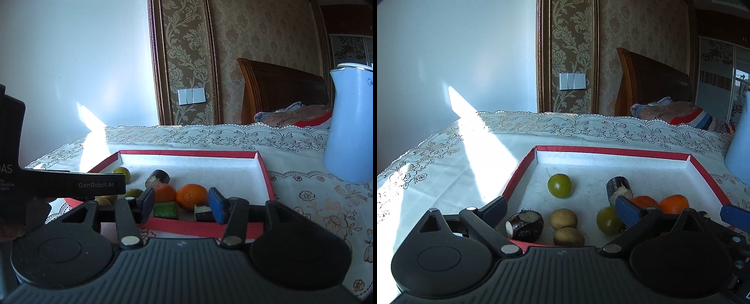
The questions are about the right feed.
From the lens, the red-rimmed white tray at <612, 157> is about 30.3 centimetres away.
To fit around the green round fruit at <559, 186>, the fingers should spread 3.4 centimetres.
